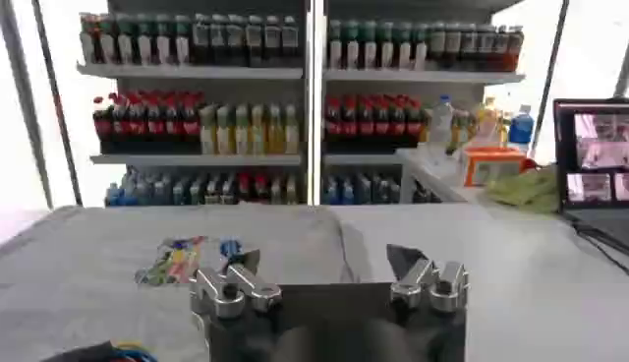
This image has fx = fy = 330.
Checking: how far is the point at <356, 82> from my camera right now? Report lengths in m.
=> Around 1.64 metres
Camera-to-point at <253, 139> range? Report lengths in m.
=> Around 1.39 metres
The point at <326, 202> — depth? Report lengths in m.
=> Around 1.47 metres
